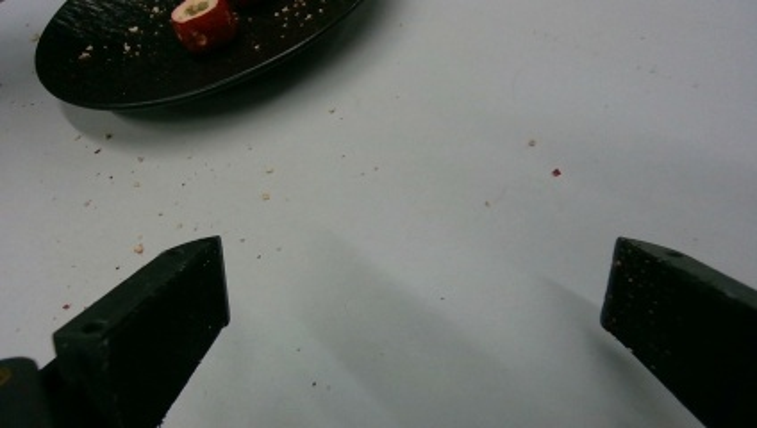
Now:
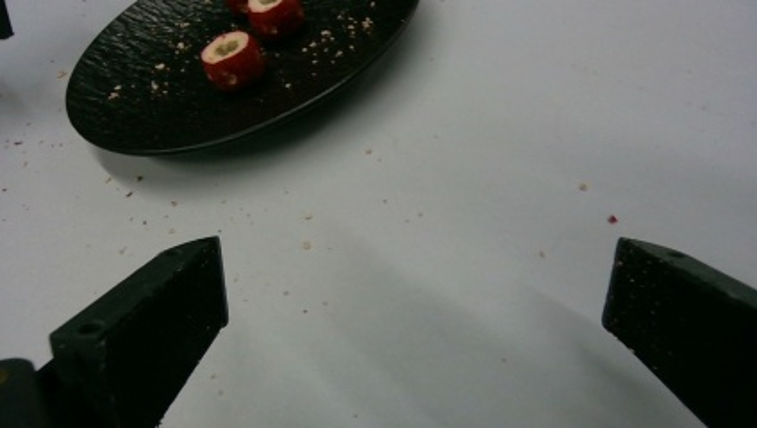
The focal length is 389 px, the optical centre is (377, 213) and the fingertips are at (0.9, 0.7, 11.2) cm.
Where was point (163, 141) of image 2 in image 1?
[130, 96]
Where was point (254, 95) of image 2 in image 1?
[224, 56]
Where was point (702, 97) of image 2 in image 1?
[653, 61]
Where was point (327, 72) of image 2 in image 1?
[295, 33]
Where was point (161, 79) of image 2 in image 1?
[134, 41]
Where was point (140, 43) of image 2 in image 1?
[114, 6]
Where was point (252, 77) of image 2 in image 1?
[223, 39]
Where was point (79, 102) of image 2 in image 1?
[48, 61]
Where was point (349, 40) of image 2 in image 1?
[319, 4]
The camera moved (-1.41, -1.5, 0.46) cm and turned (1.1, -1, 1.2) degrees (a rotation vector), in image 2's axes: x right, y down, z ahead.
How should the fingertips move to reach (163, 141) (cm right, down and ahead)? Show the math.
In image 1: (130, 96)
Lens distortion: small
Without the rotation = (130, 96) rotated by (-1.1, 1, -1.2) degrees = (138, 110)
Disparity in y = 110 − 141 = -31 px
Pixels from centre = 110 − 213 = -103 px
Depth = (focal length × move down − pixels from centre × move ahead) / disparity = (389 × (-1.5) − (-103) × 0.46) / (-31) = (-583.5 − (-47.38)) / (-31) = -536.12 / (-31) = 17.3 cm
Right of the camera = (x − centre x) × depth / focal length = (163 − 377) × 17.3 / 389 = -9.5 cm
Down from the camera = (y − centre y) × depth / focal length = (141 − 213) × 17.3 / 389 = -3.2 cm
From the fingertips = (right, down, depth) − fingertips = (-9.5, -3.2, 17.3) − (0.9, 0.7, 11.2) = (-10.4, -3.9, 6.1) cm
If I closed now, would that point be between the fingertips? no
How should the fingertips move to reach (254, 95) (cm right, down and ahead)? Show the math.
In image 1: (224, 56)
Lens distortion: small
Without the rotation = (224, 56) rotated by (-1.1, 1, -1.2) degrees = (230, 69)
Disparity in y = 69 − 95 = -26 px
Pixels from centre = 69 − 213 = -144 px
Depth = (focal length × move down − pixels from centre × move ahead) / disparity = (389 × (-1.5) − (-144) × 0.46) / (-26) = (-583.5 − (-66.24)) / (-26) = -517.26 / (-26) = 19.9 cm
Right of the camera = (x − centre x) × depth / focal length = (254 − 377) × 19.9 / 389 = -6.3 cm
Down from the camera = (y − centre y) × depth / focal length = (95 − 213) × 19.9 / 389 = -6.0 cm
From the fingertips = (right, down, depth) − fingertips = (-6.3, -6.0, 19.9) − (0.9, 0.7, 11.2) = (-7.2, -6.7, 8.7) cm
If I closed now, would that point be between the fingertips? no
